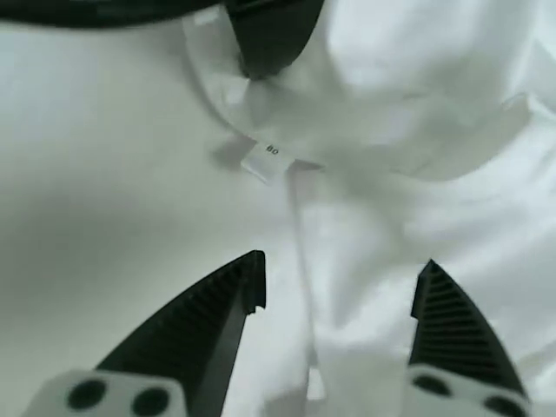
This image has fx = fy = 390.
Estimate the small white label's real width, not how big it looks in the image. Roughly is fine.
16mm
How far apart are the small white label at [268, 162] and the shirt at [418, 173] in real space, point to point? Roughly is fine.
62mm
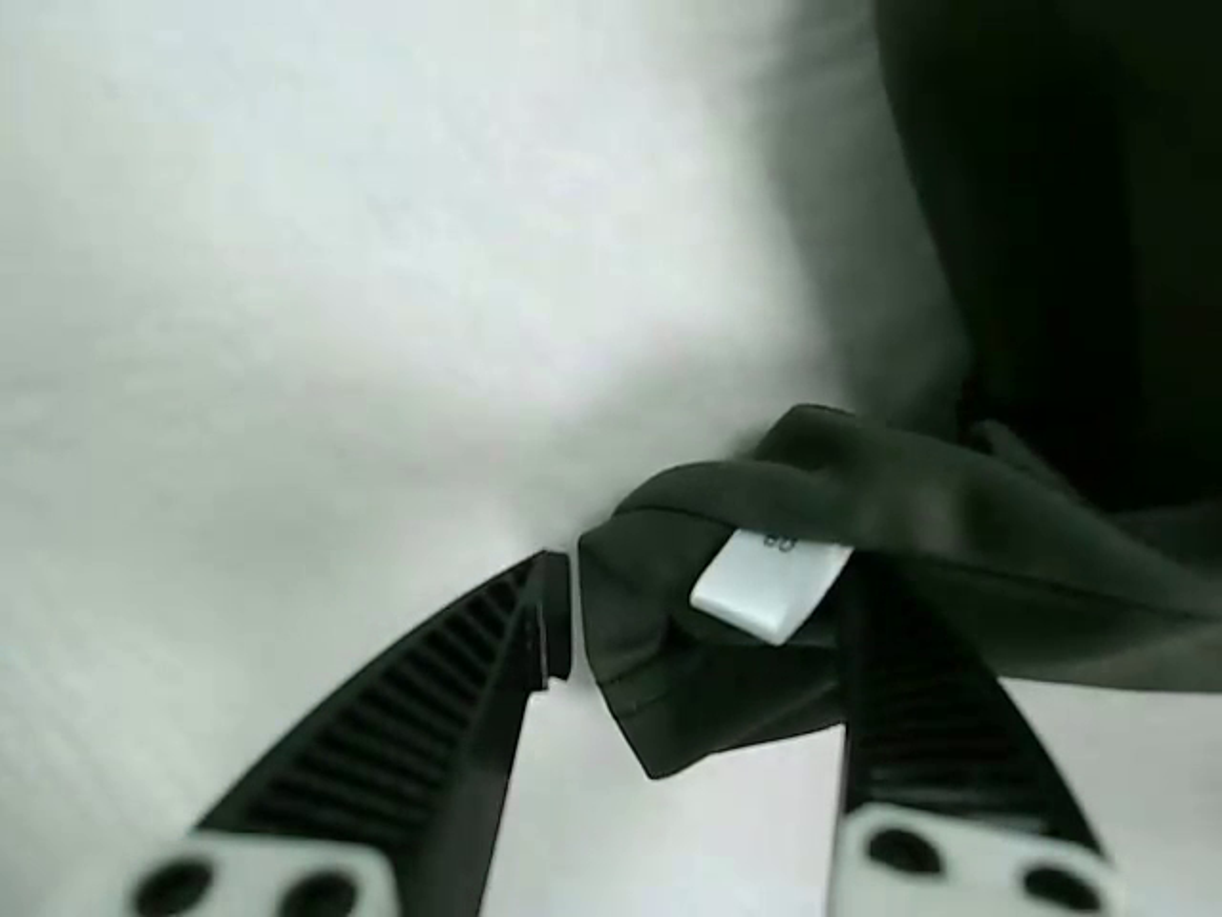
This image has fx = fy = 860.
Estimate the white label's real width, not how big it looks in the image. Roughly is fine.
15mm
